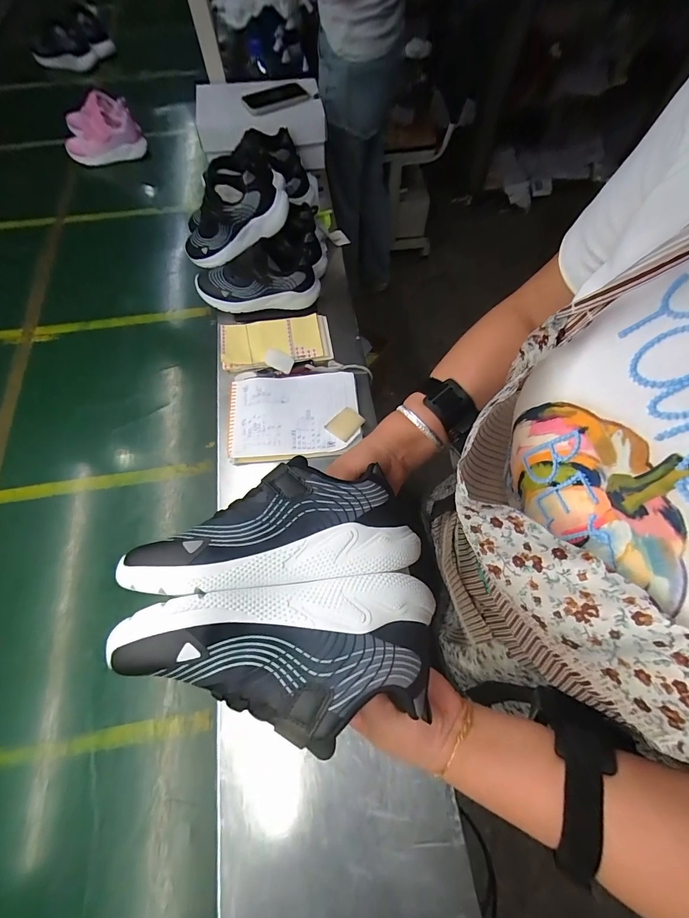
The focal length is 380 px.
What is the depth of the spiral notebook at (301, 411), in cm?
62.6
